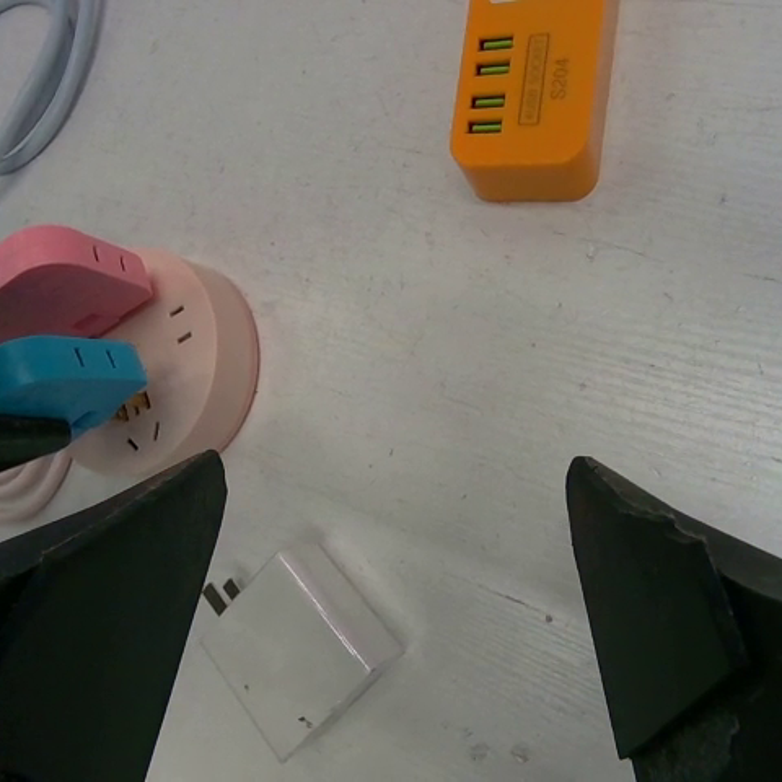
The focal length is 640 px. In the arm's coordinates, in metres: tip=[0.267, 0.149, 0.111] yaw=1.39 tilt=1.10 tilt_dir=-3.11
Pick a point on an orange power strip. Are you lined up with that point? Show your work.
Orange power strip: pixel (538, 56)
Going straight down, the gripper lands at: (500, 486)
Error right in the image ≈ 0.025 m
Error up in the image ≈ 0.146 m
Image right, in the arm's axes = (cos(yaw), sin(yaw)) = (cos(1.39), sin(1.39)) = (0.180, 0.984)
Image up, in the arm's axes = (-sin(yaw), cos(yaw)) = (-0.984, 0.180)
Move = error right · image right + error up · image up = 0.025 · (0.180, 0.984) + 0.146 · (-0.984, 0.180) = (-0.139, 0.051) m
New position = tip + move = (0.267, 0.149) + (-0.139, 0.051) = (0.128, 0.200) m
Length of the move = √((-0.139)² + 0.051²) = 0.148 m
Lined up (within 0.02 m)? 0.148 ≥ 0.02, so no
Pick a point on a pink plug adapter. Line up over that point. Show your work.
Pink plug adapter: pixel (56, 281)
Going straight down, the gripper lands at: (500, 486)
Error right in the image ≈ -0.147 m
Error up in the image ≈ 0.073 m
Image right, in the arm's axes = (cos(yaw), sin(yaw)) = (cos(1.39), sin(1.39)) = (0.180, 0.984)
Image up, in the arm's axes = (-sin(yaw), cos(yaw)) = (-0.984, 0.180)
Move = error right · image right + error up · image up = -0.147 · (0.180, 0.984) + 0.073 · (-0.984, 0.180) = (-0.098, -0.132) m
New position = tip + move = (0.267, 0.149) + (-0.098, -0.132) = (0.169, 0.017) m
Length of the move = √((-0.098)² + (-0.132)²) = 0.164 m
Lined up to begin with (within 0.02 m)? 0.164 ≥ 0.02, so no
